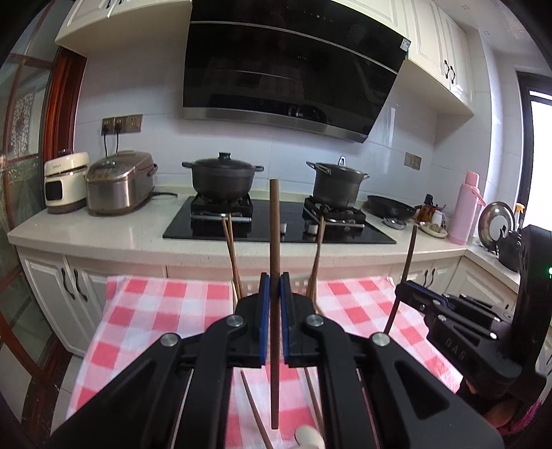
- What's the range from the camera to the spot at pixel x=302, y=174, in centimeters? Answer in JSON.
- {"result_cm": 110.6}
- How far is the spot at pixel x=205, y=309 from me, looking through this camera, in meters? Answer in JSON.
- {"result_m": 0.444}
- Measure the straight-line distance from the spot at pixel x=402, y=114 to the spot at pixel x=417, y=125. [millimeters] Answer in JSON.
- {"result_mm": 175}
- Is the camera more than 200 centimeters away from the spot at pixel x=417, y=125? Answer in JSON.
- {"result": false}
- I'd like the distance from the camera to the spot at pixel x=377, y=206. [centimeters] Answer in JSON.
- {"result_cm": 105.5}
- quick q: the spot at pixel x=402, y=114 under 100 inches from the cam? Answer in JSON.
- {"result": true}
